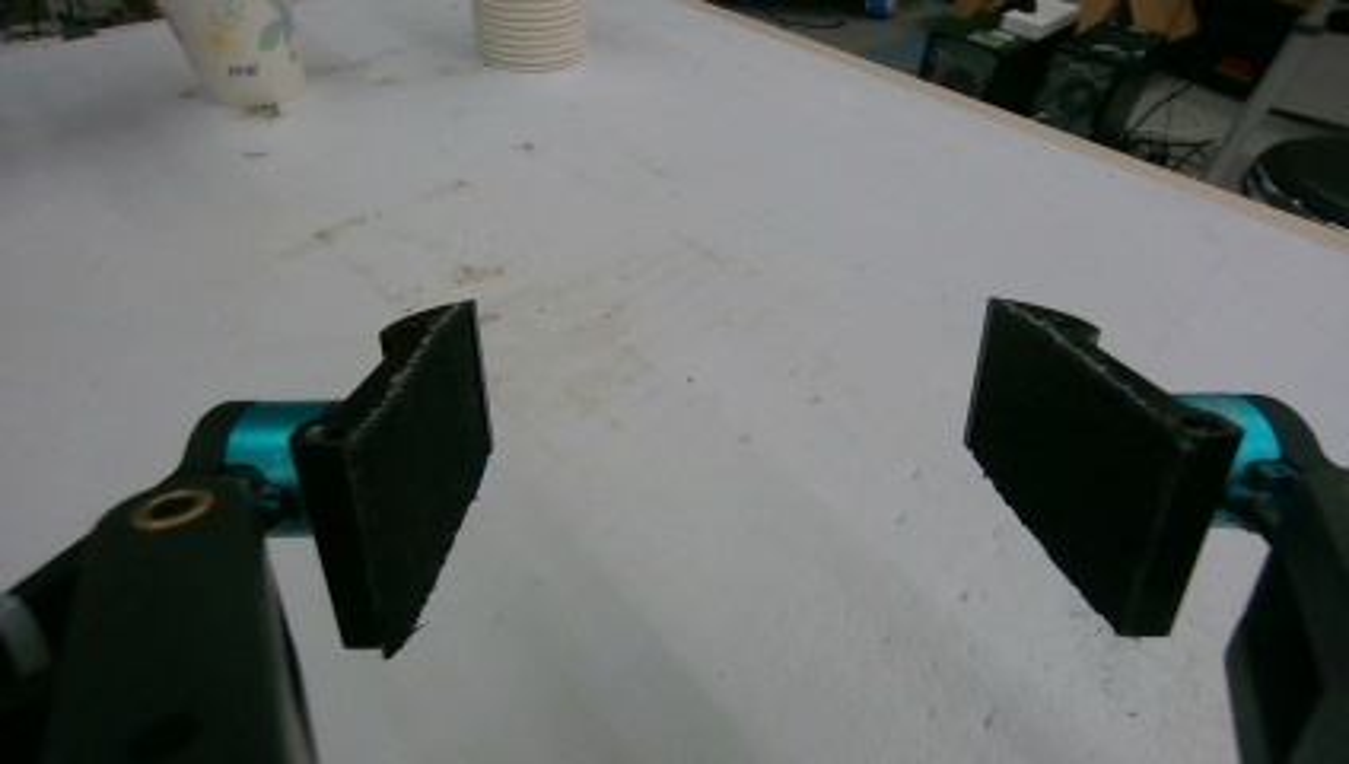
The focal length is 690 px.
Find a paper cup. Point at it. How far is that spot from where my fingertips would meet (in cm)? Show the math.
Where the fingertips would meet: pixel (729, 421), depth ≈ 11.2 cm
Paper cup: pixel (513, 42), depth ≈ 43.5 cm
Ahead = object depth − fingertip depth = 43.5 − 11.2 = 32.3 cm
Right of the fingertips ≈ -11.0 cm
Down from the fingertips ≈ -22.0 cm
Straight-line distance = √(ahead² + right² + down²) = √(32.3² + (-11.0)² + (-22.0)²) = 40.6 cm
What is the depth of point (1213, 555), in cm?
20.5
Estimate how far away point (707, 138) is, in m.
0.387
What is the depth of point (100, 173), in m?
0.330
